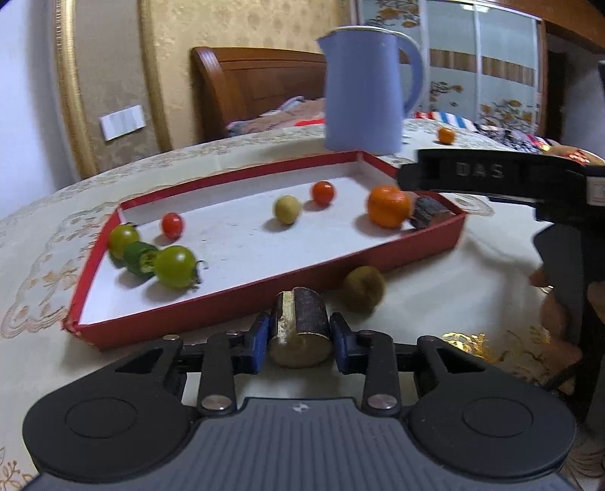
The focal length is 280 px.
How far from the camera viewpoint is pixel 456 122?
165.2 centimetres

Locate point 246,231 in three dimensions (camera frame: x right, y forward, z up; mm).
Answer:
(-52, 270, 19)

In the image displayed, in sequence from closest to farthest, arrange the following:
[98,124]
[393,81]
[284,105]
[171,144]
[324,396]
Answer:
[324,396], [393,81], [98,124], [171,144], [284,105]

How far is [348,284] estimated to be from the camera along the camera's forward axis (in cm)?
17.9

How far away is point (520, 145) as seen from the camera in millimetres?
921

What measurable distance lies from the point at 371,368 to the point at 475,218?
0.869 feet

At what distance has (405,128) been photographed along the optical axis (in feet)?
2.084

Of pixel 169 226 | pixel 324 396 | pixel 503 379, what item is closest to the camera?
pixel 503 379

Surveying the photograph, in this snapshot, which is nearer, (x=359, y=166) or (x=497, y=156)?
(x=497, y=156)

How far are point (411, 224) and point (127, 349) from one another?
25.7 centimetres

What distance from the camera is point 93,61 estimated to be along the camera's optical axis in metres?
0.581

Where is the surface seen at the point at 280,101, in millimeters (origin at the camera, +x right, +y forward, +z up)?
(-116, 1477, 866)

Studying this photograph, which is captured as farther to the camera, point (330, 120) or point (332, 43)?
point (330, 120)

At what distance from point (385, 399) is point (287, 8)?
7.262ft

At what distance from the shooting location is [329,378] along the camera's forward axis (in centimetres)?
14.2

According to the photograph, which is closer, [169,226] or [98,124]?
[169,226]

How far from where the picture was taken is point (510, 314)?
158mm

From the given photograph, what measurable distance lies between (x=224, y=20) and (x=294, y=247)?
1.481 meters

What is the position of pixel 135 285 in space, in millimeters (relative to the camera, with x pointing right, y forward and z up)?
(-140, 213, -30)

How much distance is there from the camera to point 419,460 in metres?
0.040

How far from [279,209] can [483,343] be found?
0.204 meters

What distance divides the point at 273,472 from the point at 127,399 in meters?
0.040

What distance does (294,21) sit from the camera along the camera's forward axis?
155.4 cm
